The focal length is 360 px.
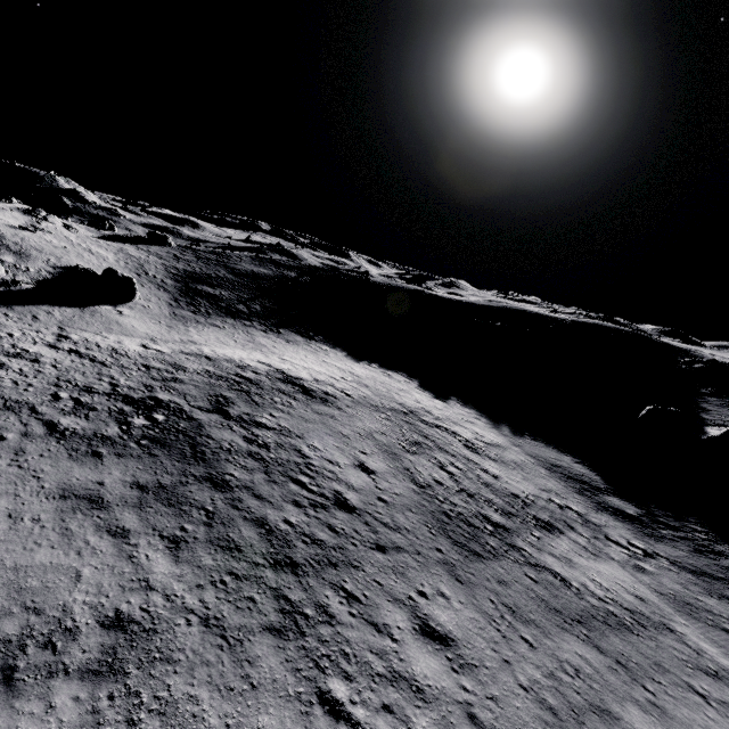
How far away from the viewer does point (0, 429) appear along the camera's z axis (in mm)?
14180

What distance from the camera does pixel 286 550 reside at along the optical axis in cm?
1238

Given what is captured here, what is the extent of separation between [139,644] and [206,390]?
46.5 ft

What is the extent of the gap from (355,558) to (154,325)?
27.1m

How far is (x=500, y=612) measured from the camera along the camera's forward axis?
487 inches

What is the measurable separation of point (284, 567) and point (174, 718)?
14.5 feet

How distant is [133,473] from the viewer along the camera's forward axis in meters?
13.9

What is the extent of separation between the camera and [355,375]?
104 feet

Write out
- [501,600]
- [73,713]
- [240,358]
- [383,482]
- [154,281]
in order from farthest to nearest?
[154,281]
[240,358]
[383,482]
[501,600]
[73,713]

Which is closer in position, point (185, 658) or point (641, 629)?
point (185, 658)

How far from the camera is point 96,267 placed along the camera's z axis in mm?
36812

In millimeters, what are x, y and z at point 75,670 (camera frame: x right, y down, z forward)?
(-6325, 6699, 7984)

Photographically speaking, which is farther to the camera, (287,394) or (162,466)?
(287,394)

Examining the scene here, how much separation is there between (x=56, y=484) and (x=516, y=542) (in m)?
18.0

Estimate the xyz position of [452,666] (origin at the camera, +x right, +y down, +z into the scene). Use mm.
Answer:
(2475, 8478, 10219)

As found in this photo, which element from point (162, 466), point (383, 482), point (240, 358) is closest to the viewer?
point (162, 466)

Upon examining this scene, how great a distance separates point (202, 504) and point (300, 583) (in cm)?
471

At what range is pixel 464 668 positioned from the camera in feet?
33.7

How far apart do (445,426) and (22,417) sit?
74.5 ft

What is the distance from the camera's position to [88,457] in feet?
46.0

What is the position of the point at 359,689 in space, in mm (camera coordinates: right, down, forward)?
(-128, 8120, 9102)

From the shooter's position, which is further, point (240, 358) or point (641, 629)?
point (240, 358)

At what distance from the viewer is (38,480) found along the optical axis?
12.5m
